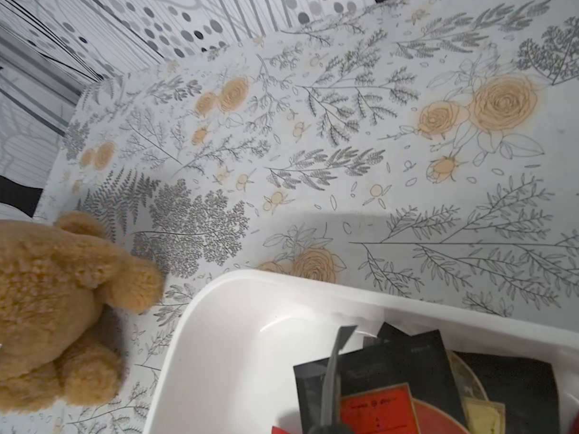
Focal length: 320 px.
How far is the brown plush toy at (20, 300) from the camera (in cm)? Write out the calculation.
Real size: about 13.8 cm
Edges: (12, 221), (31, 410)
Size in the image = sqrt((31 - 12)^2 + (410 - 221)^2) = 190 px
Distance from the camera = focal length * real size / size in the image = 320 * 13.8 / 190 = 23.2 cm
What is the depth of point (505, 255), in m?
0.192
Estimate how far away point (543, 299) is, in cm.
17.8
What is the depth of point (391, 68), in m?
0.263
